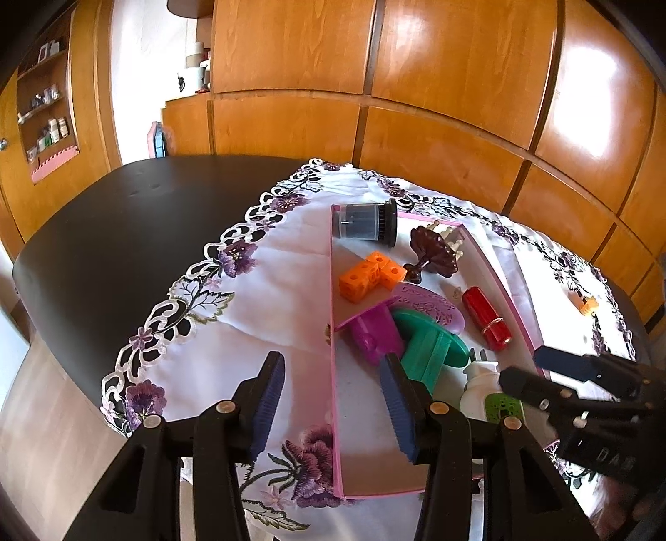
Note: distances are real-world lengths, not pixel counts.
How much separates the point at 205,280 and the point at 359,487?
234 mm

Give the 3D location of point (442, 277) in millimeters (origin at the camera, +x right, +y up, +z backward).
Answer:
(129, 15, -276)

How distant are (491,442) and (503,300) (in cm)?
22.0

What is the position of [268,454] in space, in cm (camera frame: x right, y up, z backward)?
(-4.2, -10.9, -14.3)

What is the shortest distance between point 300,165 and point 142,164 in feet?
1.67

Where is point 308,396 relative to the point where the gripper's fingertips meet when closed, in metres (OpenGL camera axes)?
(-0.016, -0.042, -0.044)

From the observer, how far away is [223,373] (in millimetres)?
179

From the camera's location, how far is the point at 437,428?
0.224 ft

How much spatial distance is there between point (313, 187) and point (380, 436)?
1.240 ft

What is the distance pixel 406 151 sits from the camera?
476mm

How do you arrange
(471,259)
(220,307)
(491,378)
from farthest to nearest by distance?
(471,259), (220,307), (491,378)

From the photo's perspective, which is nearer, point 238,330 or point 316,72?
point 238,330

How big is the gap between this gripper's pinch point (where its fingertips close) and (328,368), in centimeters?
6.6

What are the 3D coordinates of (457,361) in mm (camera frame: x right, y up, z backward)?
(101, -56, -182)

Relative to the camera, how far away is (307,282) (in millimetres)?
253

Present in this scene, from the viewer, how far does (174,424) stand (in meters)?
0.07

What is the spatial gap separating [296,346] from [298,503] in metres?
0.12

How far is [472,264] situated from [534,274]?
16.7 centimetres

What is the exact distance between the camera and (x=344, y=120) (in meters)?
0.46

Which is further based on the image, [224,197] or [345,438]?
[224,197]

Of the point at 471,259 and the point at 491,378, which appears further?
the point at 471,259

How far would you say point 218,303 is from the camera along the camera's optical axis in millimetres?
226

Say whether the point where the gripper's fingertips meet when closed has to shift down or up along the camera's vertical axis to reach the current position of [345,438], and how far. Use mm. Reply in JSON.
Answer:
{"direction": "down", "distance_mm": 66}

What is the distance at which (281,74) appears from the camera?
398 mm

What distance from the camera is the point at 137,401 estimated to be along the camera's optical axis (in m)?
0.15

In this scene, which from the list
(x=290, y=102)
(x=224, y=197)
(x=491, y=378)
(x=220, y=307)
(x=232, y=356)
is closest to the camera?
(x=491, y=378)

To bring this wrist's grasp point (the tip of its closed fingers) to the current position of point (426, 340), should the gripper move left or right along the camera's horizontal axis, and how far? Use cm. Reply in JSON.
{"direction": "right", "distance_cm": 7.0}
